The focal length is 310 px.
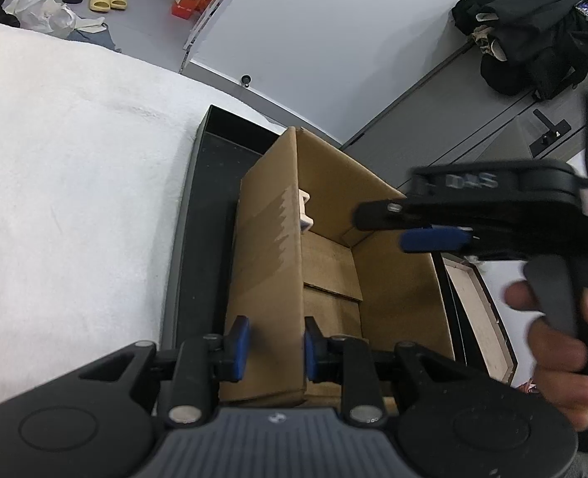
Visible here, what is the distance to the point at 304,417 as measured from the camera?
0.189 ft

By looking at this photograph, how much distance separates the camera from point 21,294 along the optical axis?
0.131 m

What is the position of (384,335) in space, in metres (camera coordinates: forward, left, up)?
(0.271, -0.085, -0.089)

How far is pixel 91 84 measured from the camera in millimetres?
239

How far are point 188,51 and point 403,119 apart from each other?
43.14 inches

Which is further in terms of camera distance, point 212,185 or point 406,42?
point 406,42

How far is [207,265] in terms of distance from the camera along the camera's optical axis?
0.780ft

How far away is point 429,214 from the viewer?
0.136m

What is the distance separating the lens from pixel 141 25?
1.157m

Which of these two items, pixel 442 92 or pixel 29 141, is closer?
pixel 29 141

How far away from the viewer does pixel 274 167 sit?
0.725 feet

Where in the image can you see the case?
[305, 212]

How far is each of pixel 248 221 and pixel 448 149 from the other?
3.862 feet

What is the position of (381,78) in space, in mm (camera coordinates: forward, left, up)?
(1306, -430, 774)

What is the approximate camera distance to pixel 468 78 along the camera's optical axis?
1.087m

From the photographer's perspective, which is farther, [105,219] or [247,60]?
[247,60]

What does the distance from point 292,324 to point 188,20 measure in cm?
201.8

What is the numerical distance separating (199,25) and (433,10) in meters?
1.086
